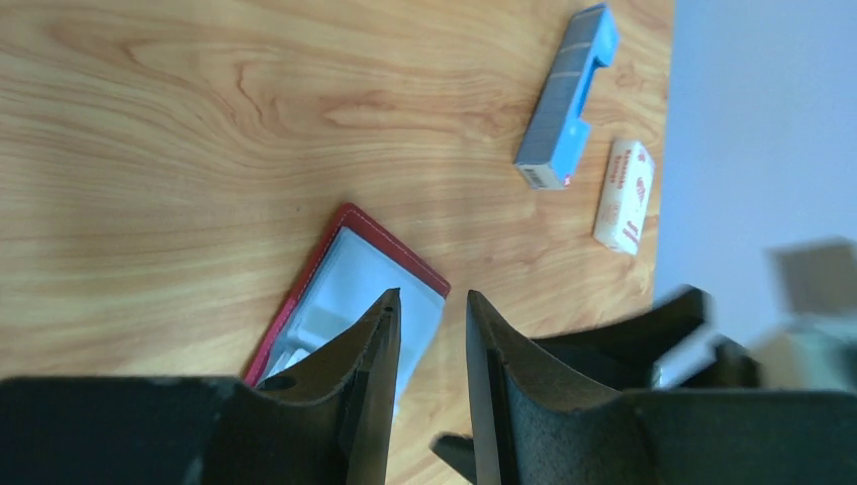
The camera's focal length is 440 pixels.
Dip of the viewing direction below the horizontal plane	44 degrees
